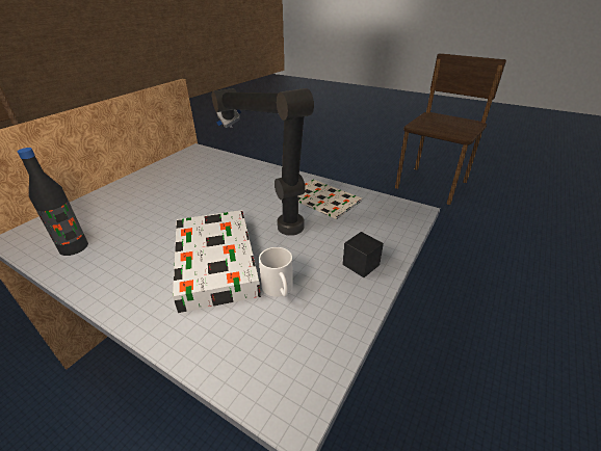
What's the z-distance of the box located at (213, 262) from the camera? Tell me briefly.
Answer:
33.5 inches.
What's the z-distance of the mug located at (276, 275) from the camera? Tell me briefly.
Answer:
31.3 inches.
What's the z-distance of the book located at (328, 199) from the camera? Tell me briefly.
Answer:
46.7 inches.
